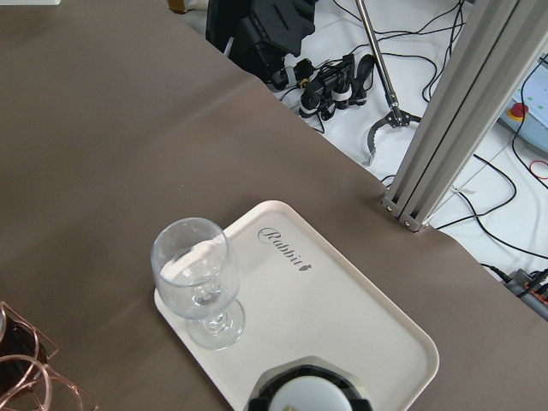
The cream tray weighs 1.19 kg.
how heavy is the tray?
The tray weighs 1.19 kg.

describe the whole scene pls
A brown work surface holds a cream tray with a clear stemmed glass on it, and a copper-coloured wire holder sits at the left edge. Beyond the table there's a metal extrusion post and a white floor with black cables and gear. Part of a black and white round object shows at the bottom edge.

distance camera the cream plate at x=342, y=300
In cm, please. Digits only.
50.7

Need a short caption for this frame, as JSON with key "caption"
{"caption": "Stemmed glass on a cream tray at a robot workstation"}

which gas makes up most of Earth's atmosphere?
Nitrogen

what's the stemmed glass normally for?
It's normally used for drinking wine or other beverages.

